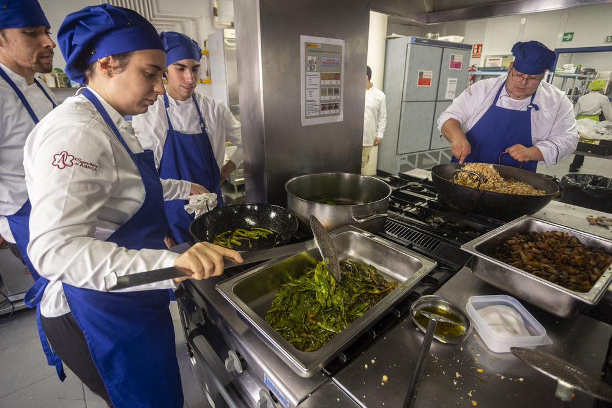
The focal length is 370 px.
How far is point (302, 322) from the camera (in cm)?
86.0
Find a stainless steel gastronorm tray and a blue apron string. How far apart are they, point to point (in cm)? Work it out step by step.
Stainless steel gastronorm tray: pixel (292, 268), depth ≈ 99.6 cm
Blue apron string: pixel (35, 302), depth ≈ 104.8 cm
Difference in the image plane ≈ 73.4 cm
Depth difference = 104.8 - 99.6 = 5.2 cm
Straight-line distance = √(difference in the image plane² + depth difference²) = √(73.4² + 5.2²) = 73.6 cm
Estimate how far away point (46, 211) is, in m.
0.73
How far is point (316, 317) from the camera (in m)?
0.87
